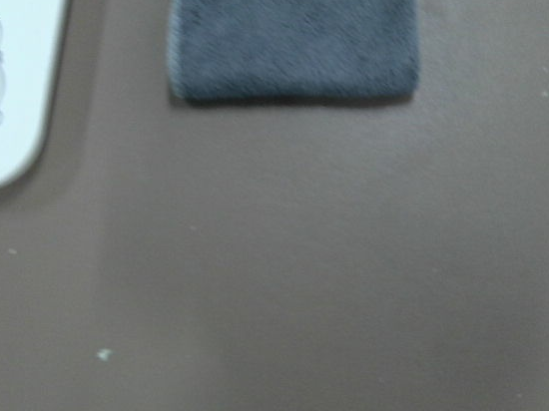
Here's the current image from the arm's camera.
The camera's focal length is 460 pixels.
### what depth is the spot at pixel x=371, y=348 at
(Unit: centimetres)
around 21.2 centimetres

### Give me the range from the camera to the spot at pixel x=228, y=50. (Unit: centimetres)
around 22.8 centimetres

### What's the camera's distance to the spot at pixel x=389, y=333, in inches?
around 8.4 inches

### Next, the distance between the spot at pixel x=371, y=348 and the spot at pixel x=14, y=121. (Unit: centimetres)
around 21.4 centimetres

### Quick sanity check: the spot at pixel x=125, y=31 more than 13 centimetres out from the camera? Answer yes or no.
yes

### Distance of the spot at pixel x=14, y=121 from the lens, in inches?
around 9.5 inches

